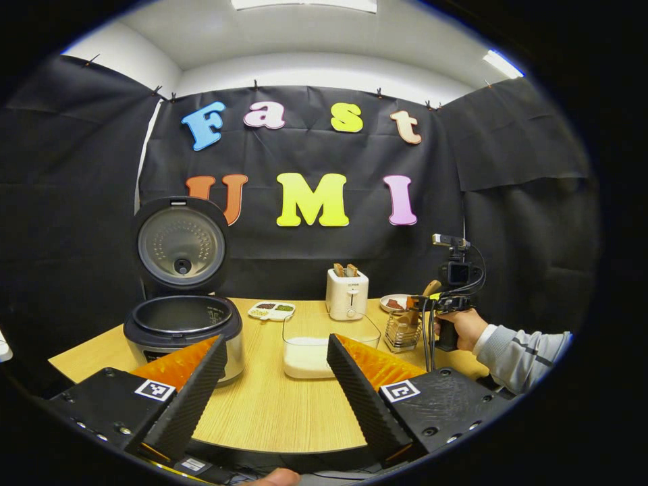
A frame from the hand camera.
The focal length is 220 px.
**The point at [465, 194] — depth?
[a] 94.6 cm
[b] 204.3 cm
[c] 20.3 cm
[d] 43.8 cm**
a

**What's the straight distance from the point at [165, 252] over to the point at [194, 306]?
[a] 3.7 cm
[b] 15.2 cm
[c] 7.5 cm**
b

**Estimate the depth separation of the point at [214, 143] relative to the point at [345, 316].
[a] 21.9 cm
[b] 15.6 cm**
a

